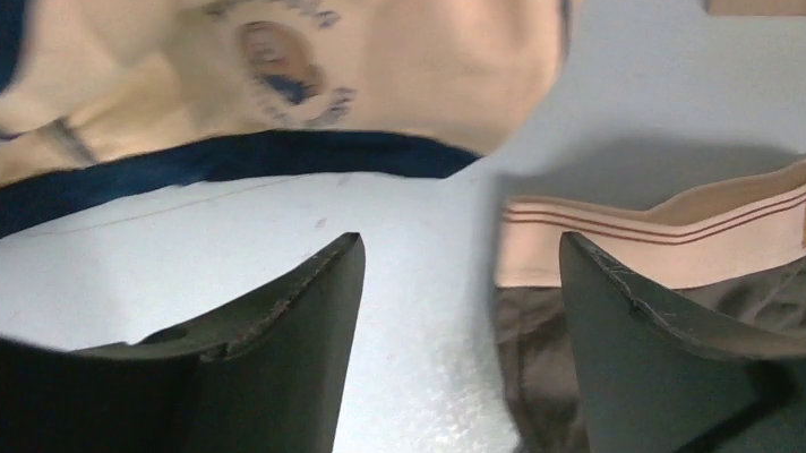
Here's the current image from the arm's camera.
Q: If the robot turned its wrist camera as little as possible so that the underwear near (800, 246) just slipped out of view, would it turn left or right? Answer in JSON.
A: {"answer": "left"}
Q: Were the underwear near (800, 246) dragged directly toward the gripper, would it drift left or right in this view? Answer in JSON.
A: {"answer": "left"}
